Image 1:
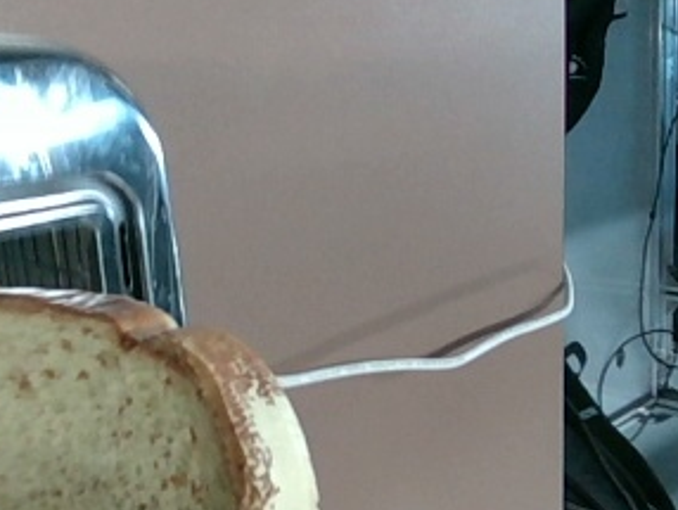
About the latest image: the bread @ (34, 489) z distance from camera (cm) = 18
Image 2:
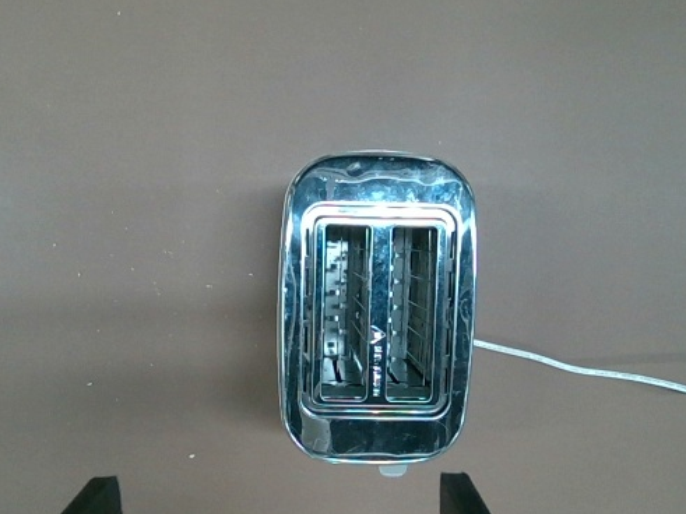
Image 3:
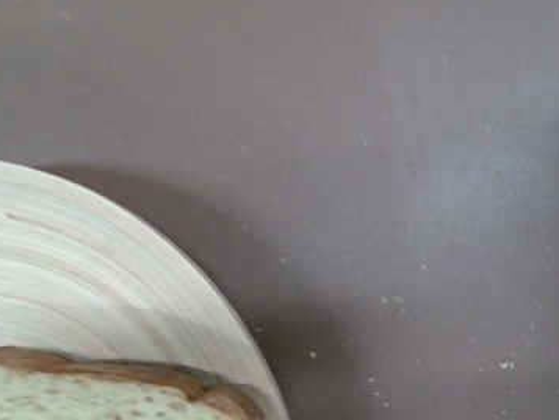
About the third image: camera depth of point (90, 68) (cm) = 30
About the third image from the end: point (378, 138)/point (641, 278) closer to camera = point (378, 138)
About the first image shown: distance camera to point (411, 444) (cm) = 67
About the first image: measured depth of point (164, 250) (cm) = 30
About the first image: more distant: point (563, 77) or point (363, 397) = point (563, 77)
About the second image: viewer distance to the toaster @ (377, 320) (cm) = 43
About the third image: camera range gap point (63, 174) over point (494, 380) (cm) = 4
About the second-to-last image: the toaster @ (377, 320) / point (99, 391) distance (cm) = 36
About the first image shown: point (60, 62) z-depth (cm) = 27
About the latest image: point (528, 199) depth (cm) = 26
